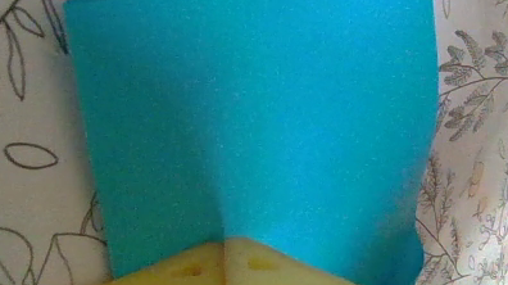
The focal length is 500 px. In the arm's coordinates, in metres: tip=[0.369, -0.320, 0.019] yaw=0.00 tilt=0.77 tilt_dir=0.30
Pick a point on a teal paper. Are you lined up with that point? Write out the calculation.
Teal paper: pixel (257, 84)
Going straight down, the gripper lands at: (219, 261)
Offset right in the picture ≈ 0.004 m
Offset up in the picture ≈ 0.035 m
Picture right, in the arm's axes = (cos(yaw), sin(yaw)) = (cos(0.00), sin(0.00)) = (1.000, 0.000)
Picture up, in the arm's axes = (-sin(yaw), cos(yaw)) = (0.000, 1.000)
Move = offset right × picture right + offset up × picture up = 0.004 × (1.000, 0.000) + 0.035 × (0.000, 1.000) = (0.004, 0.035) m
New position = tip + move = (0.369, -0.320) + (0.004, 0.035) = (0.373, -0.285) m
Length of the move = √(0.004² + 0.035²) = 0.035 m
Lined up (within 0.02 m)? 0.035 ≥ 0.02, so no
